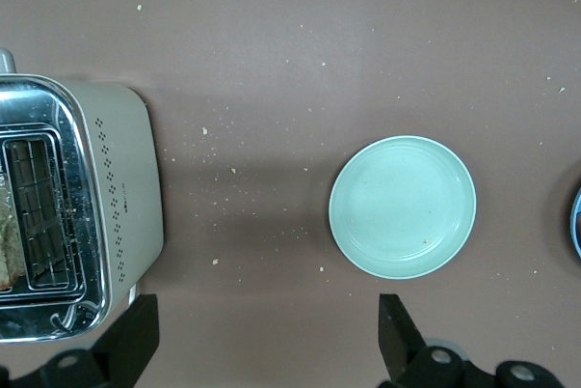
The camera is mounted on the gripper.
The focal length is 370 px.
Q: To crop the bread slice near (2, 245) out of the photo while keeping the toaster near (68, 149), which edge should you trim from: bottom or top?
A: bottom
Q: To tow the bread slice near (2, 245) further from the centre of the photo, which side of it should the rope be tied to, right or left?
A: left
